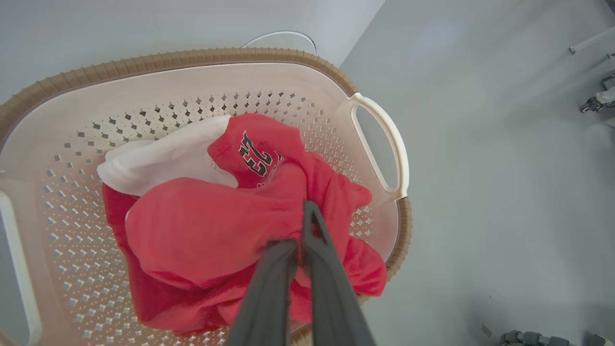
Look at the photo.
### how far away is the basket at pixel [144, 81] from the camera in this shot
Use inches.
7.0

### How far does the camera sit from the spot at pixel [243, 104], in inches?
9.6

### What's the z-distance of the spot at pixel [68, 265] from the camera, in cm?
16.7

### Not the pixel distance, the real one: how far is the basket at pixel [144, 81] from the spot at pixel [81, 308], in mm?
173

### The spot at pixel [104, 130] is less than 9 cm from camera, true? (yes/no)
no

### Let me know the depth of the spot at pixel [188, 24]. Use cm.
17.8

